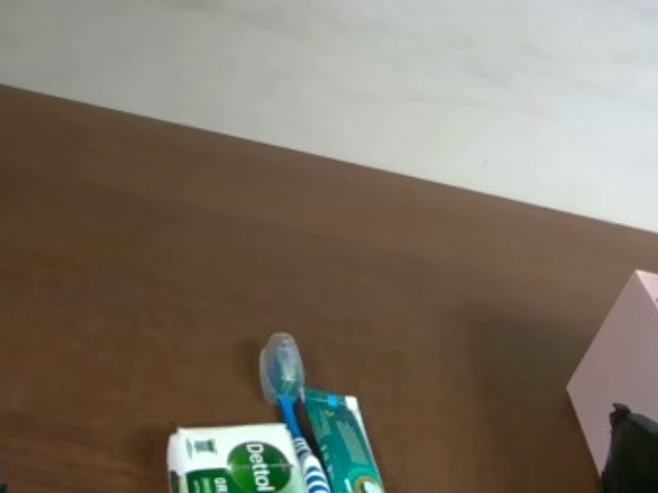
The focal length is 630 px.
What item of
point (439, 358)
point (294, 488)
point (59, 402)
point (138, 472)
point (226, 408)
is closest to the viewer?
point (294, 488)

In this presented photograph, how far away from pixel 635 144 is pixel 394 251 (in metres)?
0.277

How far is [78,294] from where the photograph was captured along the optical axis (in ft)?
1.232

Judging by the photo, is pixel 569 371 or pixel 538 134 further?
pixel 538 134

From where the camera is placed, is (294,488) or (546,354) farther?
(546,354)

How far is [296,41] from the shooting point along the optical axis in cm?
57.3

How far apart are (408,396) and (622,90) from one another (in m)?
0.381

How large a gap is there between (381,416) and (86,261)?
0.212 m

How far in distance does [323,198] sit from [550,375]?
0.238 m

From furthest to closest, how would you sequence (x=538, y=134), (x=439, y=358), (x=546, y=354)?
(x=538, y=134) > (x=546, y=354) > (x=439, y=358)

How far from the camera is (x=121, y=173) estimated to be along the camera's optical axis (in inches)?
20.13

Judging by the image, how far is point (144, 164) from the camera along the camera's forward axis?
533mm

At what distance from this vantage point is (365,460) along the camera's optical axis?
0.301 m

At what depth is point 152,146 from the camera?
1.851 ft

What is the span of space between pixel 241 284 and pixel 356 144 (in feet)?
0.821

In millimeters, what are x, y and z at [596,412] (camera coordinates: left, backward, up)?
(-153, -368, -95)

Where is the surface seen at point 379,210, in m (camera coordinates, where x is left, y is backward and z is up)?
(-0.044, -0.560, 0.032)

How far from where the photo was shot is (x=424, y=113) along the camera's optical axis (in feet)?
1.972

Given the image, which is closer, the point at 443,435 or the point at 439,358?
the point at 443,435

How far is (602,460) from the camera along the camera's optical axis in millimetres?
354

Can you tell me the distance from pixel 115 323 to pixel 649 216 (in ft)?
1.745

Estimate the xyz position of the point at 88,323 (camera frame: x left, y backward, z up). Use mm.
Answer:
(139, -359, -44)

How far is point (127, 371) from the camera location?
334mm
